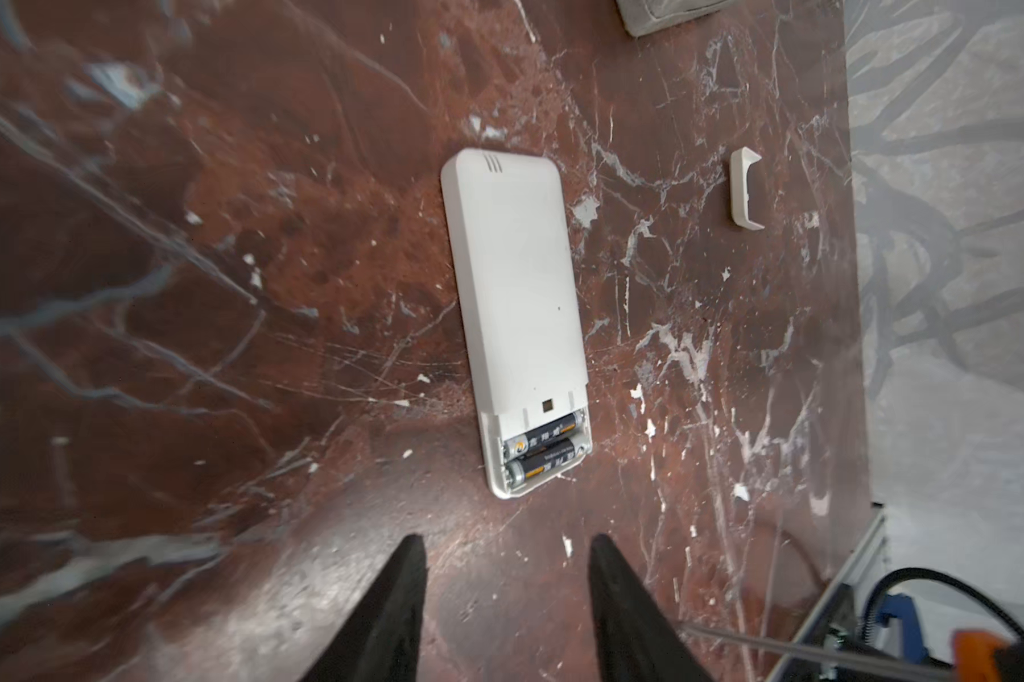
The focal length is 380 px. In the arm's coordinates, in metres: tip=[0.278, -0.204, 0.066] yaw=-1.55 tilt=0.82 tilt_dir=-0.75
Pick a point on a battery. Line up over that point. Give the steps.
Battery: at (535, 439)
Spot straight below the gripper: (410, 501)
Gap right in the image ≈ 0.048 m
Gap up in the image ≈ 0.017 m
Image right, in the arm's axes = (cos(yaw), sin(yaw)) = (cos(-1.55), sin(-1.55)) = (0.021, -1.000)
Image up, in the arm's axes = (-sin(yaw), cos(yaw)) = (1.000, 0.021)
Move = gap right × image right + gap up × image up = 0.048 × (0.021, -1.000) + 0.017 × (1.000, 0.021) = (0.018, -0.048) m
New position = tip + move = (0.278, -0.204) + (0.018, -0.048) = (0.296, -0.252) m
Length of the move = √(0.018² + (-0.048)²) = 0.051 m
Lined up before the move (within 0.02 m)? 0.051 ≥ 0.02, so no
